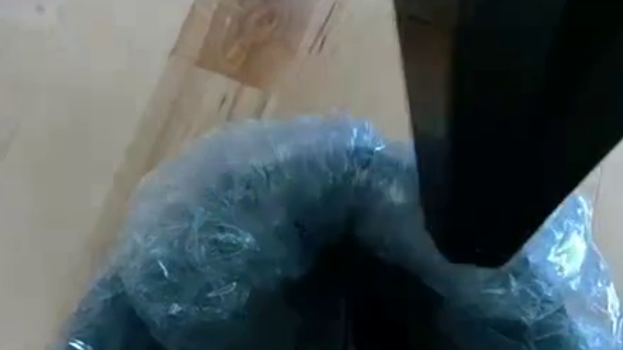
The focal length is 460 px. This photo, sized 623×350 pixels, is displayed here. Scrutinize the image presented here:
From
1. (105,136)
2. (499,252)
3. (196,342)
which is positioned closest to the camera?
(499,252)

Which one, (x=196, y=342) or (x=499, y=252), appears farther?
(x=196, y=342)

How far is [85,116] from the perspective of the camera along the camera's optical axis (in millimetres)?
124

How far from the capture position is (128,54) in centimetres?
12.9

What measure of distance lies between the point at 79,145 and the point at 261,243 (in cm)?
6.4

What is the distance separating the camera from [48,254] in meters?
0.119

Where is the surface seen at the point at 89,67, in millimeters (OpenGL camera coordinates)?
(-61, 29, -127)

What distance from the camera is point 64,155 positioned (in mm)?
122

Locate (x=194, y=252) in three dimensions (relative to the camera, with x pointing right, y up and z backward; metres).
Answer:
(-0.023, -0.016, -0.092)

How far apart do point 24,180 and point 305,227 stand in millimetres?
79

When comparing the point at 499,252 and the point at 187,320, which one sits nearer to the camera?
the point at 499,252

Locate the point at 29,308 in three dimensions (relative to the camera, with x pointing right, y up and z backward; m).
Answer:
(-0.073, -0.034, -0.117)

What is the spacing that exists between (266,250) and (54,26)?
92 millimetres

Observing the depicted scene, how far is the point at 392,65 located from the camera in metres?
0.136

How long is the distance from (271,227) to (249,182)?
10 mm

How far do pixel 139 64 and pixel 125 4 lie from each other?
1.8cm

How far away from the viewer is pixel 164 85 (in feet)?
0.421

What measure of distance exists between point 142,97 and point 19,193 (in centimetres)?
4.0

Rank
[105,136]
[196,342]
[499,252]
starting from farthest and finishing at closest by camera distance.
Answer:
[105,136]
[196,342]
[499,252]

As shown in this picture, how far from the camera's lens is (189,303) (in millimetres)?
89

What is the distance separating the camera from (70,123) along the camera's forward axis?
12.4 centimetres

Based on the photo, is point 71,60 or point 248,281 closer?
point 248,281

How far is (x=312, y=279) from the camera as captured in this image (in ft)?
0.274
